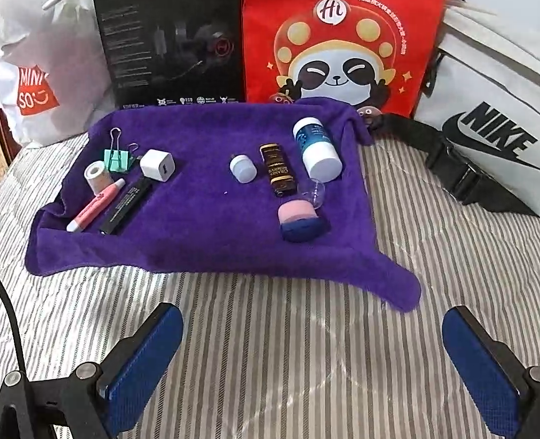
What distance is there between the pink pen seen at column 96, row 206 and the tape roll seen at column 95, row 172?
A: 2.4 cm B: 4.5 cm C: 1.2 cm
B
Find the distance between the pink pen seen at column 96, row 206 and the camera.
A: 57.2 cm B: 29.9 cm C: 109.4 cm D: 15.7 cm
B
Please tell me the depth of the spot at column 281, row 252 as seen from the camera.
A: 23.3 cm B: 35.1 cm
A
